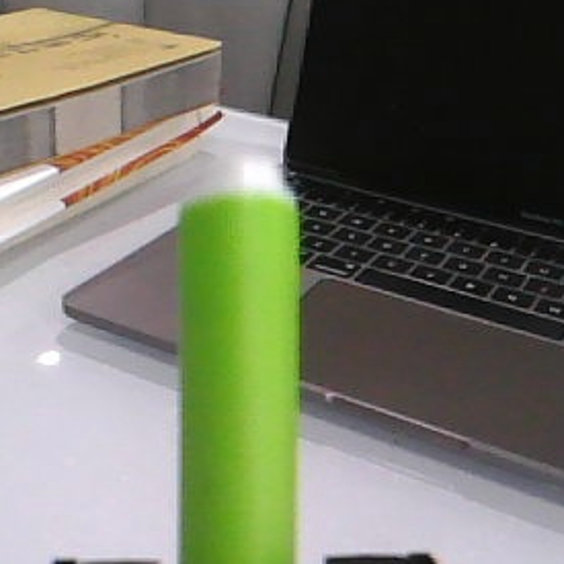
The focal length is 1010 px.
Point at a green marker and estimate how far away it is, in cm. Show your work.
Location: (238, 234)
Edge pixels: (180, 518), (293, 519)
Size in the image = √((293 − 180)² + (519 − 518)²) = 113 px
Real size ≈ 1.2 cm
Depth = focal length × real size / size in the image = 1010 × 1.2 / 113 = 10.7 cm
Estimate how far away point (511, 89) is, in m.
0.509
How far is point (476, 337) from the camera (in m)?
0.417
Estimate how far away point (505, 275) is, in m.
0.468
